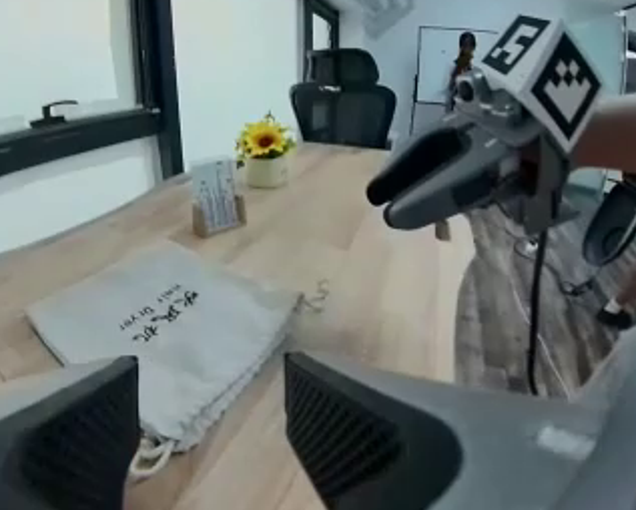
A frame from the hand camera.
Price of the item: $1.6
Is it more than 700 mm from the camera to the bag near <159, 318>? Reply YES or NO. NO.
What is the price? $1.6
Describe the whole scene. A light wooden table holds a pale drawstring bag with writing on it, a small card in a wooden holder and a potted sunflower. Gripper jaws fill the bottom of the view, and another gripper with black-and-white markers is held up on the right. Behind the table are a black office chair, a whiteboard and a person in the background.
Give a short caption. Grippers near a drawstring bag on a wooden table.
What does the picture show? It shows grippers over a wooden table with a pale drawstring bag, a card in a holder and a potted sunflower.
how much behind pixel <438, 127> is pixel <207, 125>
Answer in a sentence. Pixel <207, 125> is farther by 1042 mm.
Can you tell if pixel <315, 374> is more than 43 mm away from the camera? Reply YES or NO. YES.
